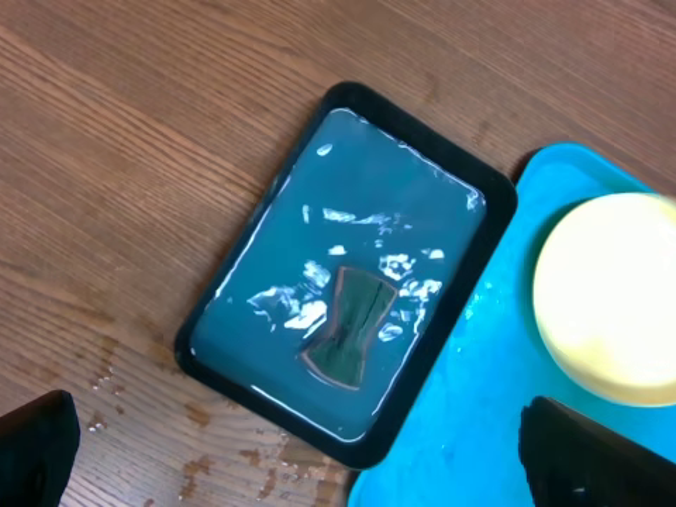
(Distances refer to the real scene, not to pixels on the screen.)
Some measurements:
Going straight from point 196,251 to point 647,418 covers 0.438 m.
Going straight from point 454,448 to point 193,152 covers 0.341 m.
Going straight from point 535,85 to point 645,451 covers 0.454 m.
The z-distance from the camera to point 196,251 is 0.378 m.
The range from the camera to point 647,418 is 0.444 m.
